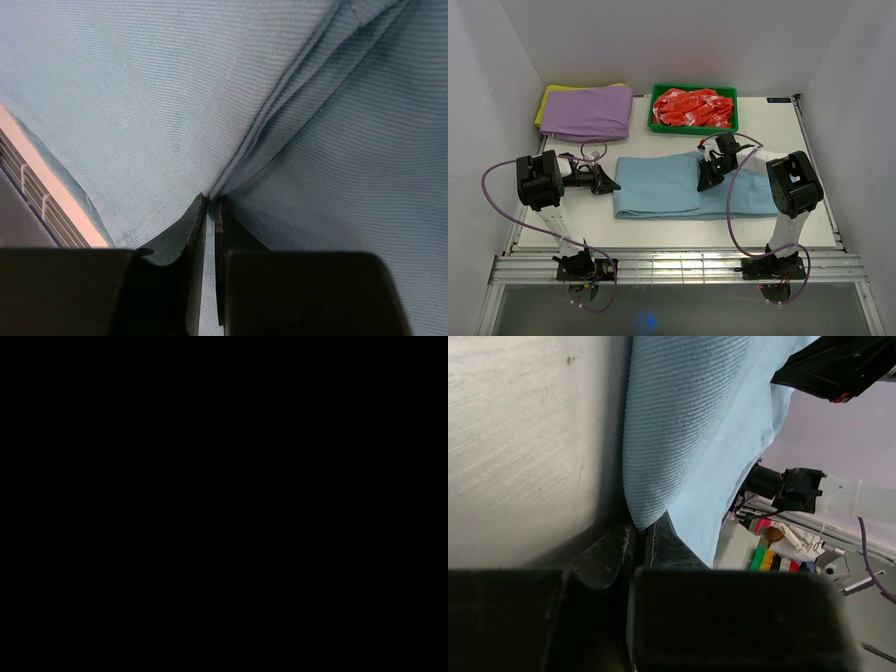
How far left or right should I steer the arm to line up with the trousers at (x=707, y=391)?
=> 20 mm to the right
